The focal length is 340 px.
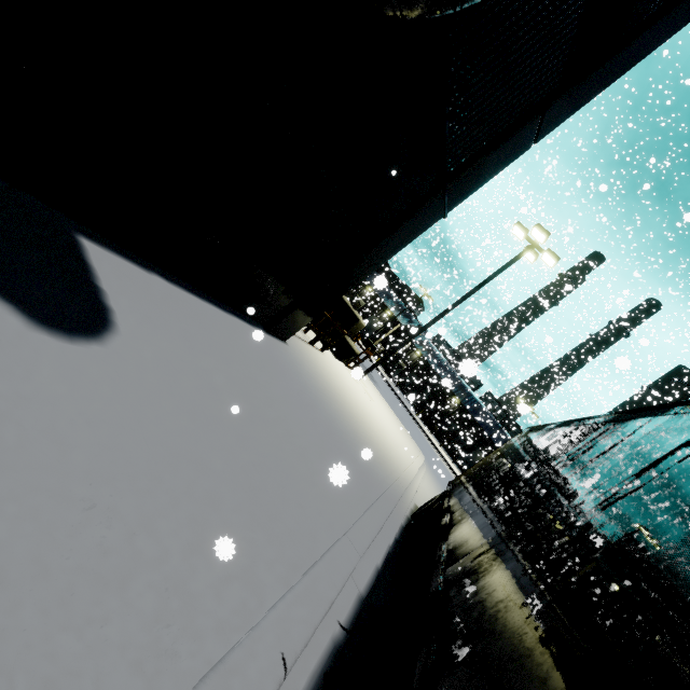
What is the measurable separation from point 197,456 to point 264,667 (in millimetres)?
1548

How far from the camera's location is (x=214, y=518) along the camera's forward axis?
2.69 m

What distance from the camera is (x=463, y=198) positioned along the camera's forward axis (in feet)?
26.2

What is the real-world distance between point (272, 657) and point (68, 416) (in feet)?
6.68

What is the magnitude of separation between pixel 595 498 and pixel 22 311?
4.33 m

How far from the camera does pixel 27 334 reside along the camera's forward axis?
2332 mm

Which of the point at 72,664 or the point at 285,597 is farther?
the point at 285,597

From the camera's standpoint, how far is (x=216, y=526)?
104 inches

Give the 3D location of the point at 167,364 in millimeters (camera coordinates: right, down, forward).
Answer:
(-1808, 203, 3518)

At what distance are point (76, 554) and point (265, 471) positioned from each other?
2.12 meters

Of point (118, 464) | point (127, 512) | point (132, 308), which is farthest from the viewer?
point (132, 308)

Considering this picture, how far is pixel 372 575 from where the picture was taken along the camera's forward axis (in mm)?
4762

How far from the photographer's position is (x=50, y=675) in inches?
54.3

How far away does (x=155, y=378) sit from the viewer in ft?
10.6

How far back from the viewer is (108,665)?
1.56 m

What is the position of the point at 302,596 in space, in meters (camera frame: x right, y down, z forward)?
(-0.36, 2.12, 2.91)

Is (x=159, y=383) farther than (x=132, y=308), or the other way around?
(x=132, y=308)

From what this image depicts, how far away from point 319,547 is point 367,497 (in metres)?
2.54

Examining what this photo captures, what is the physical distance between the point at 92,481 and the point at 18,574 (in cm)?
59

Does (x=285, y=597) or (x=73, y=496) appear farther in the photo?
(x=285, y=597)

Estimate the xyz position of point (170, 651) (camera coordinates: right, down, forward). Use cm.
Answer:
(-91, 161, 181)

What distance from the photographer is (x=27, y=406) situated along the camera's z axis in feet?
6.59

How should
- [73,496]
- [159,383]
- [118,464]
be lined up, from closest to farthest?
[73,496]
[118,464]
[159,383]
